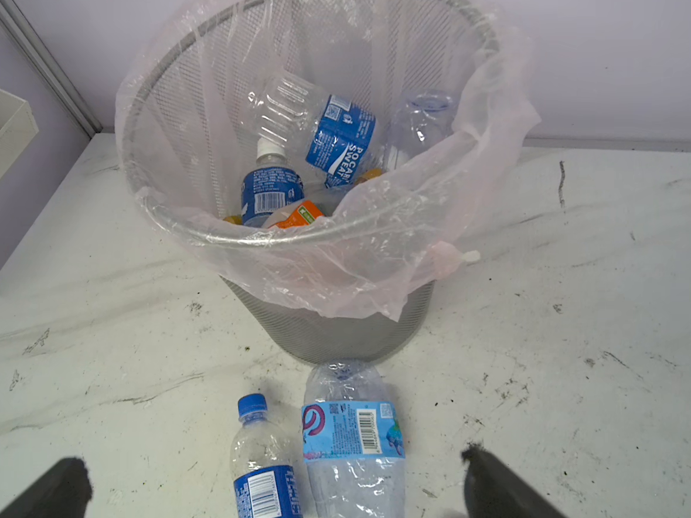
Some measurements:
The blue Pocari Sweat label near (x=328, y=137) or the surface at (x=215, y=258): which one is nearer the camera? The surface at (x=215, y=258)
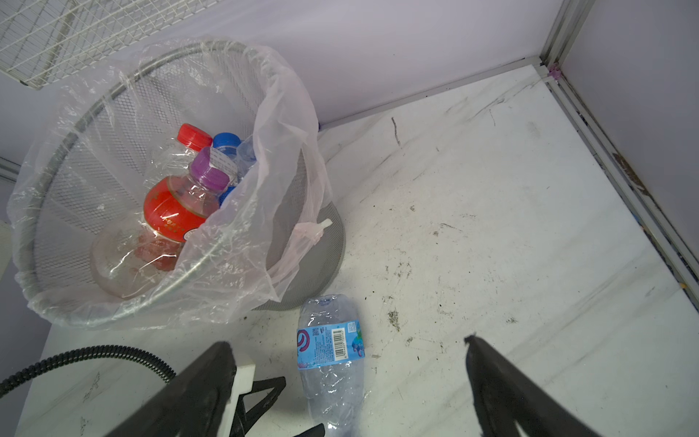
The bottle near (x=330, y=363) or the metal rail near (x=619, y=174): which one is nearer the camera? The bottle
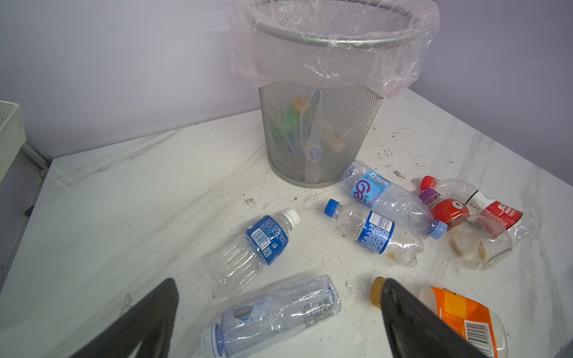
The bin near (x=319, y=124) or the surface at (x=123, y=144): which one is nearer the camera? The bin near (x=319, y=124)
